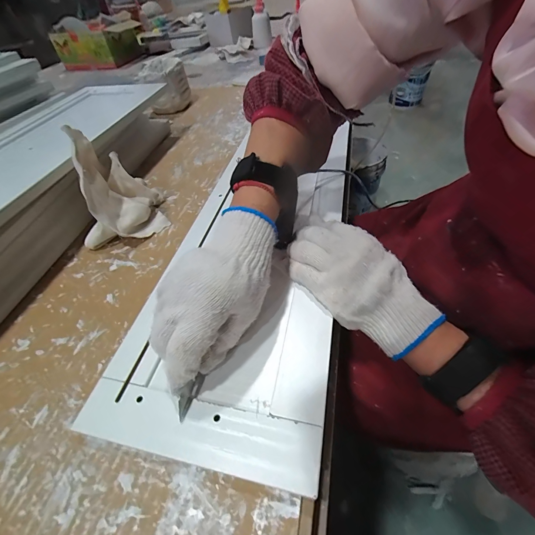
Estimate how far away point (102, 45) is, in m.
1.065
